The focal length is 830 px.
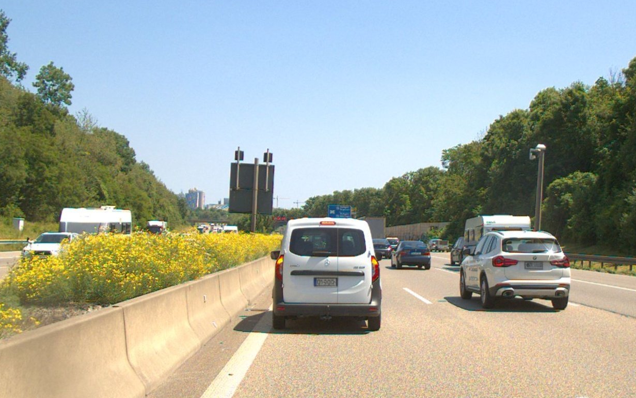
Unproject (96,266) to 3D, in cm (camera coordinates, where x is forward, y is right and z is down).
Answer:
(1009, -264, 77)

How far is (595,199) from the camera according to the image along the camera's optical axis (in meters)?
73.0

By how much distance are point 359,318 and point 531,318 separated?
14.1 ft

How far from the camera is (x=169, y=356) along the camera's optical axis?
9205 mm

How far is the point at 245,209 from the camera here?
114 ft

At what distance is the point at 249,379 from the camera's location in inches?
355

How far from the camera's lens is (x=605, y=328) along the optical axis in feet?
46.3

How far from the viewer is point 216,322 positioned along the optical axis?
41.8 feet

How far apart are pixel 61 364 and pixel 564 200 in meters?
77.2

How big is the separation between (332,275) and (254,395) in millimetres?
4992

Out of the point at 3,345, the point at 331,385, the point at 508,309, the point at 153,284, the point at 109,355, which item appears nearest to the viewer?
the point at 3,345

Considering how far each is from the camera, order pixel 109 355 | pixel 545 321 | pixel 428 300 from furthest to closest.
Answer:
pixel 428 300
pixel 545 321
pixel 109 355

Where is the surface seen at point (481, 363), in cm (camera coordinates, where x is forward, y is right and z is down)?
(1014, 202, 193)

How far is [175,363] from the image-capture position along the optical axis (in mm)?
9191

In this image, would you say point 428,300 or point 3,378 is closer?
point 3,378

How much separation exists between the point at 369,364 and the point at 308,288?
3.01m

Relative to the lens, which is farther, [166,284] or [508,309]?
[508,309]

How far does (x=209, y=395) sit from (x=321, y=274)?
5016 millimetres

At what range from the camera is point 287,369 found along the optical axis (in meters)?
9.60

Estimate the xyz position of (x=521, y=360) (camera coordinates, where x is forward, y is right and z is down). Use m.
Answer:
(10.41, 2.57, 1.95)

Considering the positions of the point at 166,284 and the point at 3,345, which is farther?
the point at 166,284

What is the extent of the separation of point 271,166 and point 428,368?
1008 inches

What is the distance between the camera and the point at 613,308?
18.3 metres
